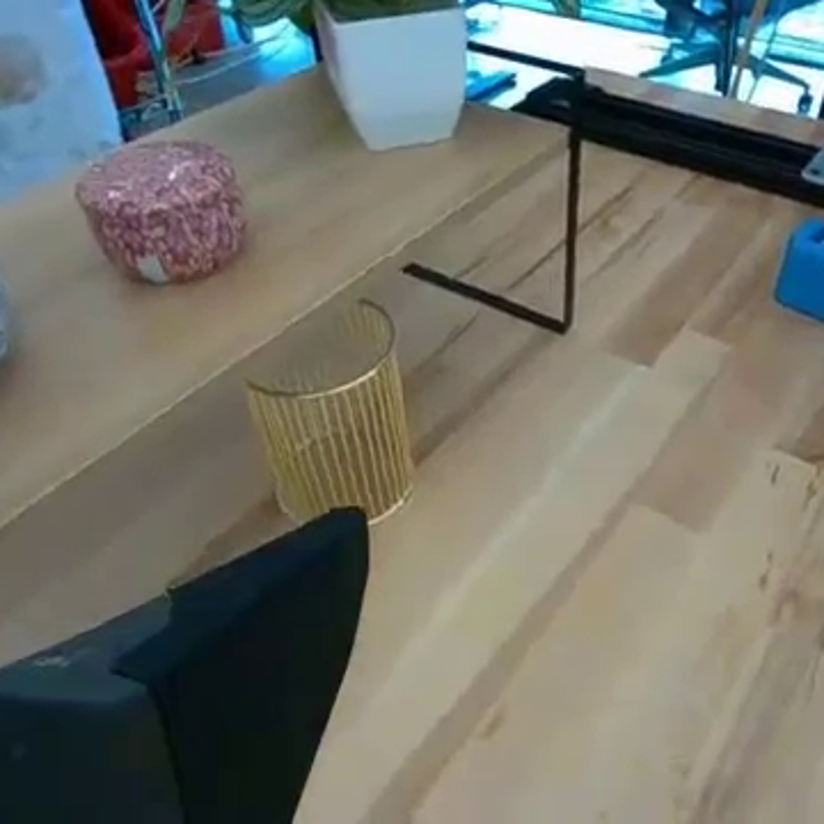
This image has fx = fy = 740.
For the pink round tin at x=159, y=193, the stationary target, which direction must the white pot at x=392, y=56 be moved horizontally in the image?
left
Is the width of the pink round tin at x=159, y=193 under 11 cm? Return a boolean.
True
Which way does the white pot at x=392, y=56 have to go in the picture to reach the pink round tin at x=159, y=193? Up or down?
down
